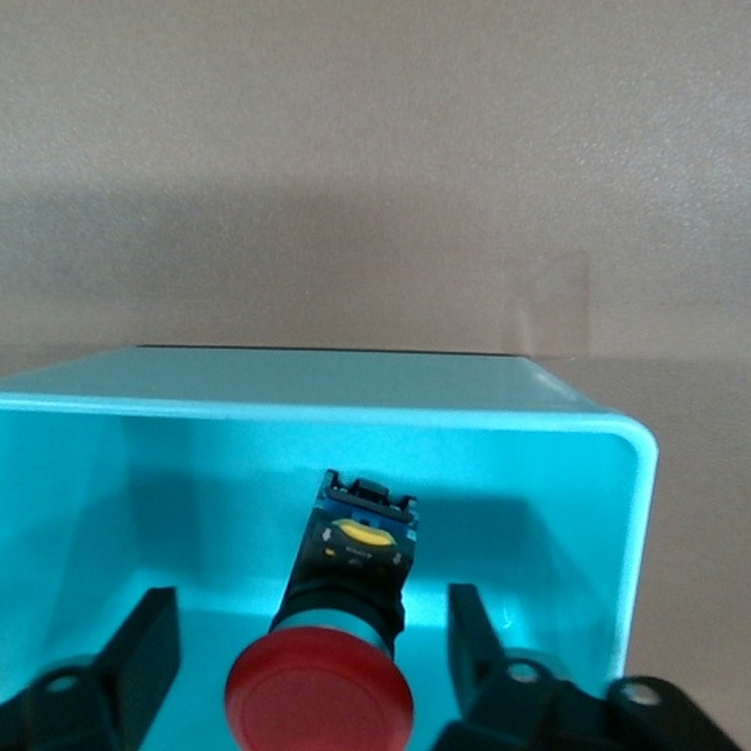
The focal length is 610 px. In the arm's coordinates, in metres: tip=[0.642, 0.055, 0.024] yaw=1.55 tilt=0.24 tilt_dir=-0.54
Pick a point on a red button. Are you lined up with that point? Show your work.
Red button: pixel (319, 698)
Where the gripper would land: (333, 542)
Error right in the image ≈ 0.010 m, ignoring height (the point only appears left of the landing spot because of the viewpoint)
Error up in the image ≈ 0.015 m, ignoring height (the point only appears below the landing spot because of the viewpoint)
Image right, in the arm's axes = (cos(yaw), sin(yaw)) = (cos(1.55), sin(1.55)) = (0.021, 1.000)
Image up, in the arm's axes = (-sin(yaw), cos(yaw)) = (-1.000, 0.021)
Move = error right × image right + error up × image up = 0.010 × (0.021, 1.000) + 0.015 × (-1.000, 0.021) = (-0.015, 0.010) m
Goal = tip + move = (0.642, 0.055) + (-0.015, 0.010) = (0.627, 0.065) m
Distance to move = √((-0.015)² + 0.010²) = 0.018 m
Lined up (within 0.02 m)? 0.018 < 0.02, so yes
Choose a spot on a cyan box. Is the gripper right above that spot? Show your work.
Cyan box: pixel (271, 404)
Where the gripper would land: (333, 542)
Error right in the image ≈ 0.000 m
Error up in the image ≈ 0.070 m
Image right, in the arm's axes = (cos(yaw), sin(yaw)) = (cos(1.55), sin(1.55)) = (0.021, 1.000)
Image up, in the arm's axes = (-sin(yaw), cos(yaw)) = (-1.000, 0.021)
Move = error right × image right + error up × image up = 0.000 × (0.021, 1.000) + 0.070 × (-1.000, 0.021) = (-0.070, 0.001) m
Goal = tip + move = (0.642, 0.055) + (-0.070, 0.001) = (0.572, 0.056) m
Distance to move = √((-0.070)² + 0.001²) = 0.070 m
Lined up (within 0.02 m)? 0.070 ≥ 0.02, so no
